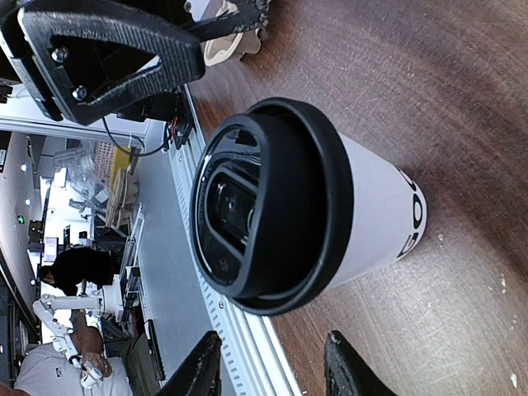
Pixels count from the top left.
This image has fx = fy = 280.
the black lid distance from fingertips (centimeters)	6
